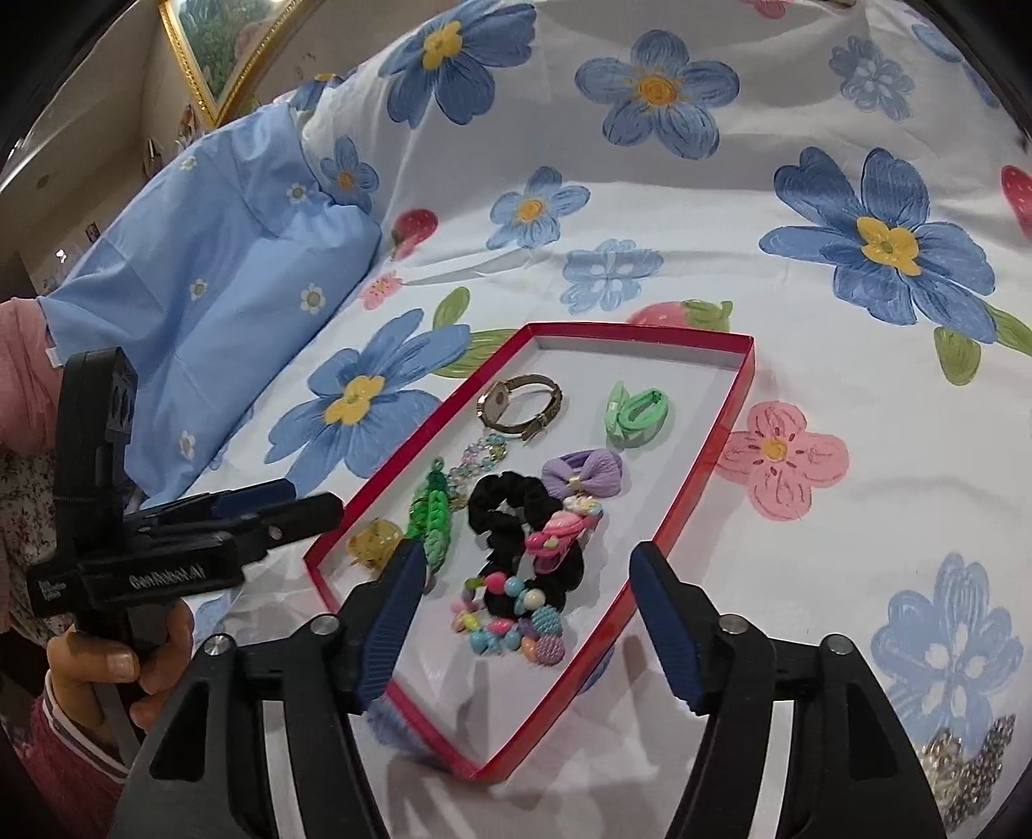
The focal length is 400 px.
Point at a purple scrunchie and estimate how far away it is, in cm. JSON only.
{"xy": [596, 470], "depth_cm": 22.3}
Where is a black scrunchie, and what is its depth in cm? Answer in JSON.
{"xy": [524, 494], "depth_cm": 22.2}
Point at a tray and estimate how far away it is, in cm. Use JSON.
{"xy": [482, 712], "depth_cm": 16.0}
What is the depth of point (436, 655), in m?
0.193
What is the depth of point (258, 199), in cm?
57.0
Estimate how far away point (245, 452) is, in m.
0.446
